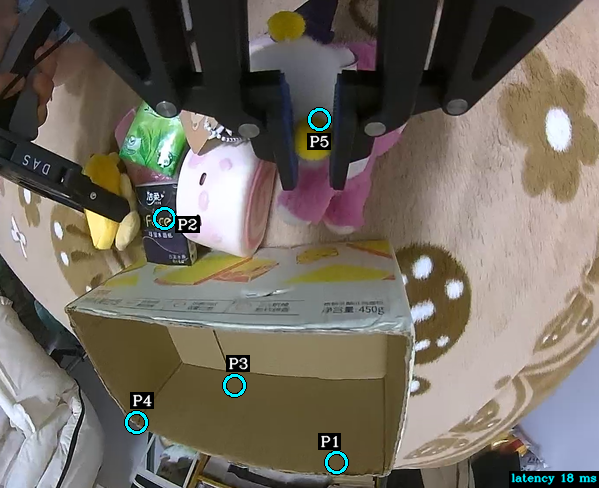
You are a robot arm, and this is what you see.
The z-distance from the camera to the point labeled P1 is one hundred fifty millimetres.
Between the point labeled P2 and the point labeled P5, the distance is one hundred forty-three millimetres.
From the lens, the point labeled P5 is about ninety millimetres away.
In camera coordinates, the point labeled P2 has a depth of one hundred eighty-one millimetres.
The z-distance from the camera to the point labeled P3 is two hundred forty-seven millimetres.
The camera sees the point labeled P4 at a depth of one hundred ninety millimetres.
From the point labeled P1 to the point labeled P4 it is one hundred ninety-nine millimetres.
